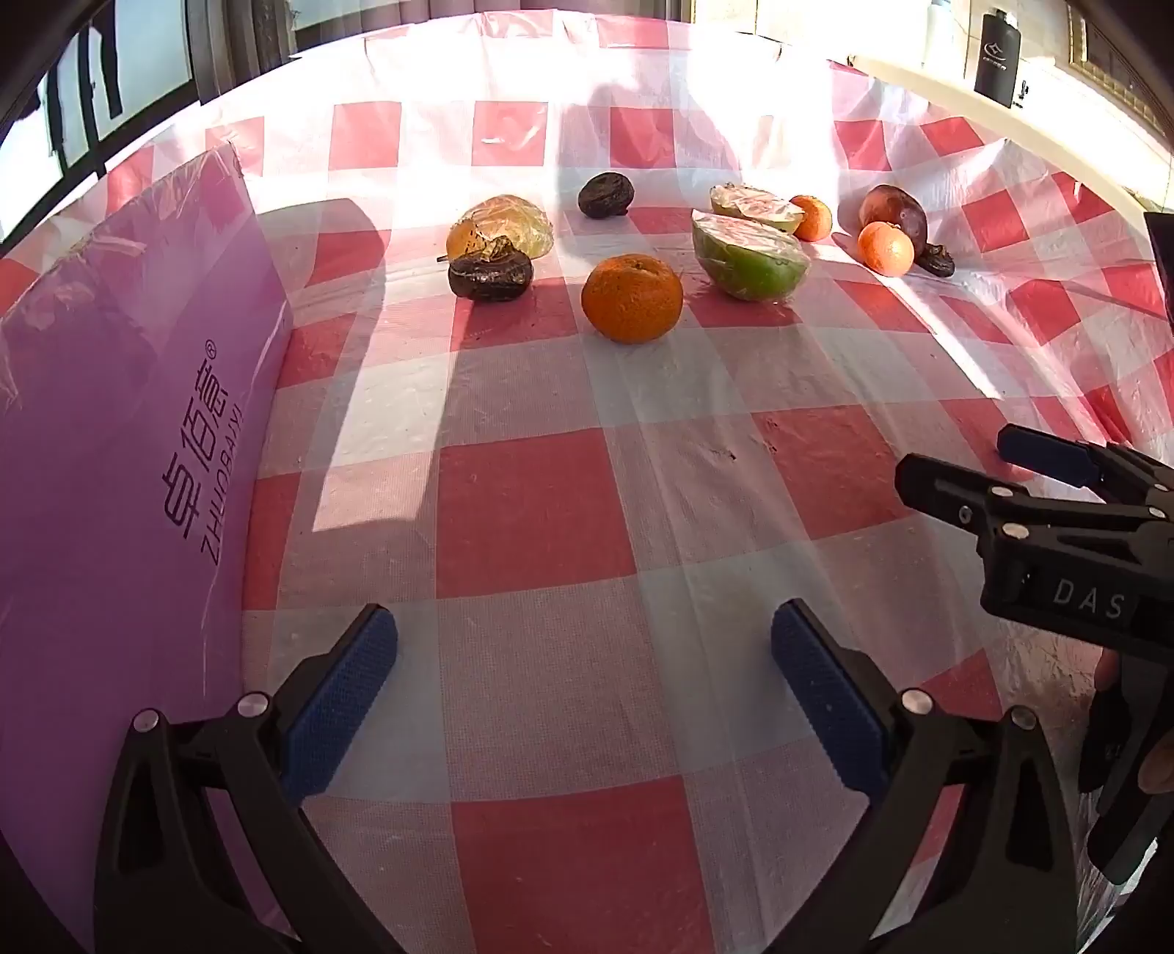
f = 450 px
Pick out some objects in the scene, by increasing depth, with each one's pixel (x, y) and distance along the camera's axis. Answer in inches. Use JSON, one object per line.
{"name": "peeled citrus fruit", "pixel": [629, 299], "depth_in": 6.4}
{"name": "green cut fruit", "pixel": [749, 260], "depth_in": 7.1}
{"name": "dark dried fruit", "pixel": [497, 272], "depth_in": 7.6}
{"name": "peeled citrus fruit", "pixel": [526, 225], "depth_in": 8.6}
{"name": "peeled citrus fruit", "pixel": [887, 250], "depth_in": 9.1}
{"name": "green cut fruit", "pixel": [741, 201], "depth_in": 9.4}
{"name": "brown round fruit", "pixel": [890, 204], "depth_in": 9.4}
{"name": "dark dried fruit", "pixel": [606, 194], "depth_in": 9.9}
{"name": "brown round fruit", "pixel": [817, 224], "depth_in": 10.0}
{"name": "dark dried fruit", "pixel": [934, 259], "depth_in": 10.2}

